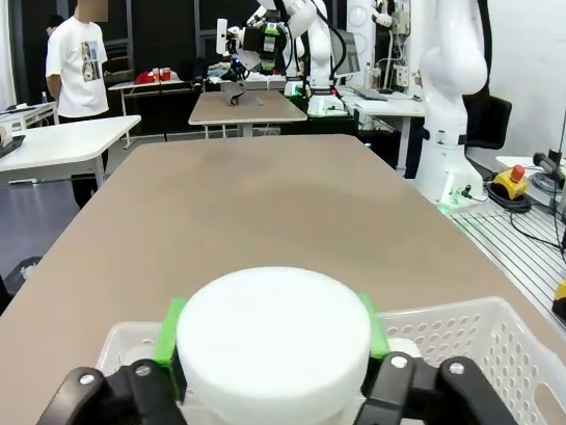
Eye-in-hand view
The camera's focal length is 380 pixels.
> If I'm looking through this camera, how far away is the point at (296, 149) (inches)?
34.7 in
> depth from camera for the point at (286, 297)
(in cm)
11.2 cm
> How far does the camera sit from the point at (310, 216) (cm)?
55.5 cm
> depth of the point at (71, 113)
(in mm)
2053 mm
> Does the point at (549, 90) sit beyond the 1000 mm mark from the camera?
yes
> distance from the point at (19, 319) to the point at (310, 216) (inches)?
16.2 in
